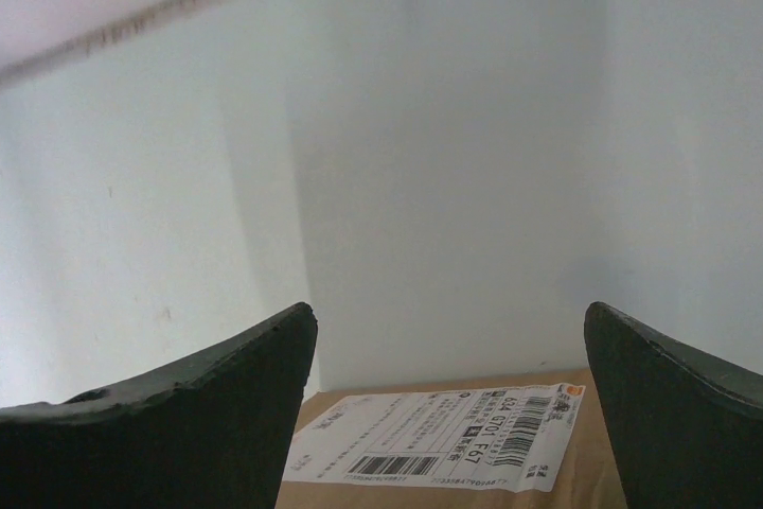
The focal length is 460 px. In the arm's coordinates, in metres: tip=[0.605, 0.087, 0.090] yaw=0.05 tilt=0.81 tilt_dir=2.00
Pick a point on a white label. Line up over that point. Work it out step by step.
White label: at (454, 439)
Going straight down, the gripper lands at: (507, 270)
Error right in the picture ≈ -0.007 m
Error up in the picture ≈ -0.060 m
Picture right, in the arm's axes = (cos(yaw), sin(yaw)) = (cos(0.05), sin(0.05)) = (0.999, 0.050)
Picture up, in the arm's axes = (-sin(yaw), cos(yaw)) = (-0.050, 0.999)
Move = error right × picture right + error up × picture up = -0.007 × (0.999, 0.050) + (-0.060) × (-0.050, 0.999) = (-0.004, -0.060) m
Goal = tip + move = (0.605, 0.087) + (-0.004, -0.060) = (0.601, 0.027) m
Distance to move = √((-0.004)² + (-0.060)²) = 0.060 m
Already lined up (within 0.02 m)? 0.060 ≥ 0.02, so no
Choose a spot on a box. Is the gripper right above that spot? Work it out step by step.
Box: at (587, 444)
Going straight down, the gripper lands at: (507, 270)
Error right in the picture ≈ 0.044 m
Error up in the picture ≈ -0.050 m
Picture right, in the arm's axes = (cos(yaw), sin(yaw)) = (cos(0.05), sin(0.05)) = (0.999, 0.050)
Picture up, in the arm's axes = (-sin(yaw), cos(yaw)) = (-0.050, 0.999)
Move = error right × picture right + error up × picture up = 0.044 × (0.999, 0.050) + (-0.050) × (-0.050, 0.999) = (0.046, -0.048) m
Goal = tip + move = (0.605, 0.087) + (0.046, -0.048) = (0.651, 0.039) m
Distance to move = √(0.046² + (-0.048)²) = 0.066 m
Lined up (within 0.02 m)? 0.066 ≥ 0.02, so no
